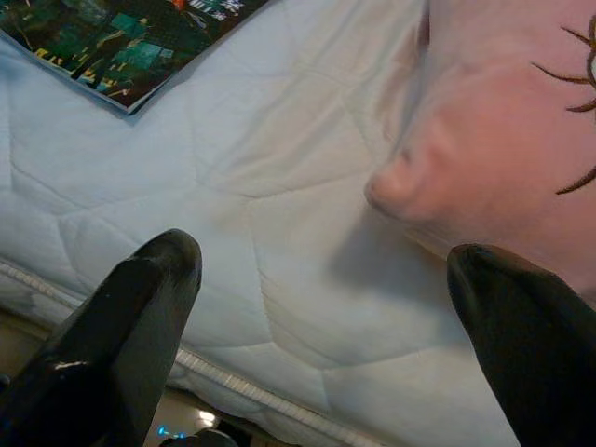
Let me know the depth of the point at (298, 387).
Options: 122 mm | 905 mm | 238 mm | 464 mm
238 mm
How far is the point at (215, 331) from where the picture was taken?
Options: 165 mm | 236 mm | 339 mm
236 mm
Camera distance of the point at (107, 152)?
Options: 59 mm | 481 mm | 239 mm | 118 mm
239 mm
